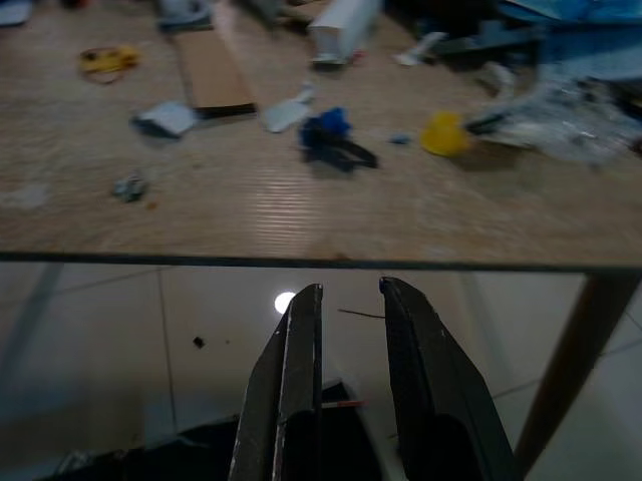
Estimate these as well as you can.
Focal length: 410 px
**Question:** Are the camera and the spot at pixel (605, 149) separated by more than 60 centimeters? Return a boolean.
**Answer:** False

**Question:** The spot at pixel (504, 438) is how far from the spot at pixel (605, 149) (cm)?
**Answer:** 30.8

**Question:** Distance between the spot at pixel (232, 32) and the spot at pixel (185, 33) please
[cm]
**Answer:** 4.8

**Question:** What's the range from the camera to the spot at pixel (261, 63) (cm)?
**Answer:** 39.5

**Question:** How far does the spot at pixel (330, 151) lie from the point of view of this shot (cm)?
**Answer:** 30.9

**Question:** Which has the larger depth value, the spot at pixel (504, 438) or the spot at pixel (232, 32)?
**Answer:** spot at pixel (232, 32)

